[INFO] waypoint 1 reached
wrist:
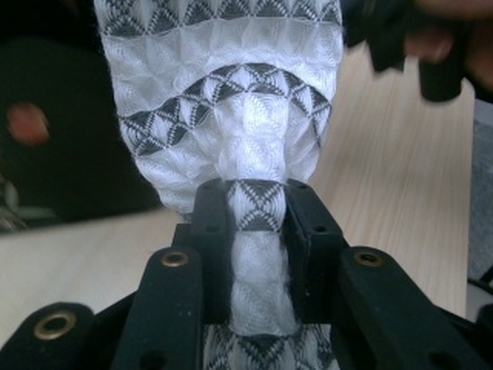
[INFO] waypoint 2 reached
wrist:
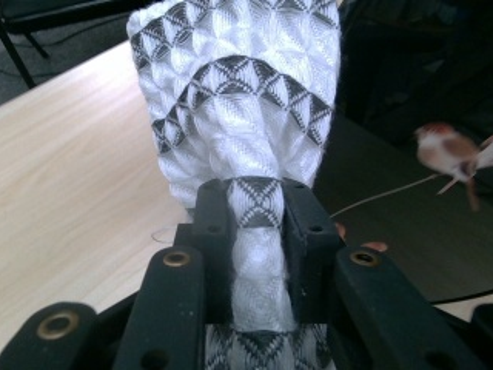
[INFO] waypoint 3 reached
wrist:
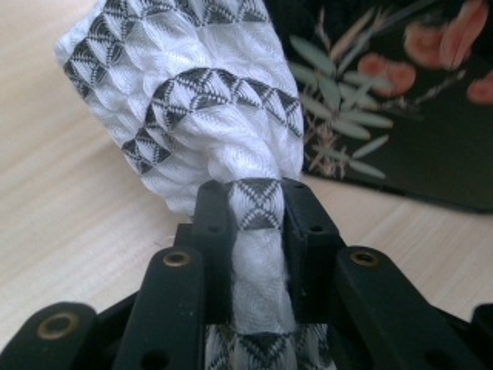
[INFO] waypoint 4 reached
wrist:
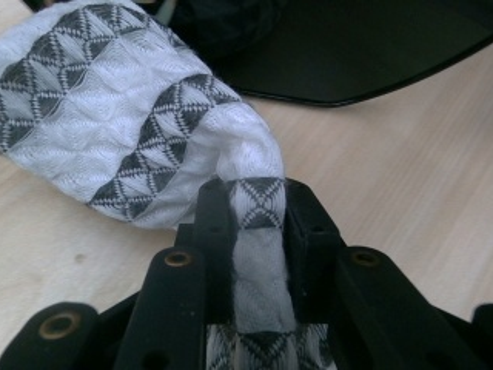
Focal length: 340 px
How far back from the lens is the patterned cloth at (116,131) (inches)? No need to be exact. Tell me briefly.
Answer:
3 inches.
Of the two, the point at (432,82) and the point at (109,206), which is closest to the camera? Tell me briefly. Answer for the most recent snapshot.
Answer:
I'd say the point at (109,206).
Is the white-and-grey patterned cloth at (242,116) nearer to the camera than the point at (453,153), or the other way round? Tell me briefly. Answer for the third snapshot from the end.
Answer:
The white-and-grey patterned cloth at (242,116) is closer.
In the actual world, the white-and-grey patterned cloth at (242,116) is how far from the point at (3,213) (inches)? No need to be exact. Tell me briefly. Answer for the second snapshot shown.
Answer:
Looks like 11 inches.
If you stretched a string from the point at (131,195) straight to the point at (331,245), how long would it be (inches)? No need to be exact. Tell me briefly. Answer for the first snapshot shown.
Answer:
I'd say 6 inches.
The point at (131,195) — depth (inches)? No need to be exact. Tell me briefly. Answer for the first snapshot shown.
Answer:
Roughly 8 inches.
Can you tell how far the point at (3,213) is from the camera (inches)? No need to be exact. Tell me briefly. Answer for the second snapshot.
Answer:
Somewhere near 11 inches.
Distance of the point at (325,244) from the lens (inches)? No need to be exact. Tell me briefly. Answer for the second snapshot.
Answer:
The point at (325,244) sits about 3 inches away.
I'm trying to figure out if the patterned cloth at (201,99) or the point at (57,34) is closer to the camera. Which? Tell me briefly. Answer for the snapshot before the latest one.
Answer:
the patterned cloth at (201,99)
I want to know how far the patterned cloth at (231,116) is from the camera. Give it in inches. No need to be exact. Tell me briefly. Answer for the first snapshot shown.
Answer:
Depth: 3 inches.
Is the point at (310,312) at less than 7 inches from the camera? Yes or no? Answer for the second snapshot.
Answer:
yes
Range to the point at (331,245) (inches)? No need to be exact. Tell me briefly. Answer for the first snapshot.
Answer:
Roughly 3 inches.
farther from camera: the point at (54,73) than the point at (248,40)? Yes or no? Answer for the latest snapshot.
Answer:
no
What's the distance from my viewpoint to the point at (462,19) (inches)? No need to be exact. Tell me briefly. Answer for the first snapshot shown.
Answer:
It's roughly 6 inches from the lens.
